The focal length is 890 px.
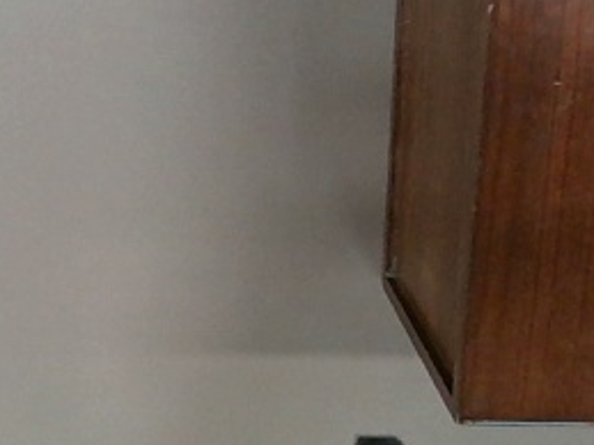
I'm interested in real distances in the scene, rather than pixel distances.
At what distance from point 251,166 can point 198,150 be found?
0.139 feet

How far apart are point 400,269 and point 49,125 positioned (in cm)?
28.3

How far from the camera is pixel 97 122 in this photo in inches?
26.10

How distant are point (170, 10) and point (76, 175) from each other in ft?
0.482

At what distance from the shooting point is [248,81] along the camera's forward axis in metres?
0.666

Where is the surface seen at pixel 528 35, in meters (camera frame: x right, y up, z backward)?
(0.114, 0.094, -0.463)

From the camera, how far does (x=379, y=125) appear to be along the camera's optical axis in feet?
2.254

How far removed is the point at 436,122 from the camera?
0.561 metres

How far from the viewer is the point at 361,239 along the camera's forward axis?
71.4cm

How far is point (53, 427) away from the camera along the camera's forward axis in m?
0.739

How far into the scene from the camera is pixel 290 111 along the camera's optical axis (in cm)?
67.6

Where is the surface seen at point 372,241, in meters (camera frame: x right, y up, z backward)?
(0.056, -0.014, -0.716)

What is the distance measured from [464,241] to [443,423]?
307 mm

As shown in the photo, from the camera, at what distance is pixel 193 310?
719 mm

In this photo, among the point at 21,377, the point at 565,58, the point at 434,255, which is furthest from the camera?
the point at 21,377

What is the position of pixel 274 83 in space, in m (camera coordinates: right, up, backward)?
(-0.018, 0.104, -0.669)

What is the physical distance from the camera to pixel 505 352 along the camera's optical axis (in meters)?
0.517

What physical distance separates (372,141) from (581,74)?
0.769ft

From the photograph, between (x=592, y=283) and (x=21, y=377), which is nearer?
(x=592, y=283)

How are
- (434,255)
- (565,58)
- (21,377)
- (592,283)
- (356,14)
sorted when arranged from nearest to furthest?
(565,58) → (592,283) → (434,255) → (356,14) → (21,377)

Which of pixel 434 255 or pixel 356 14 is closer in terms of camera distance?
pixel 434 255

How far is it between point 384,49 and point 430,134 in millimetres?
122

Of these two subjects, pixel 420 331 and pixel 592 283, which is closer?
pixel 592 283
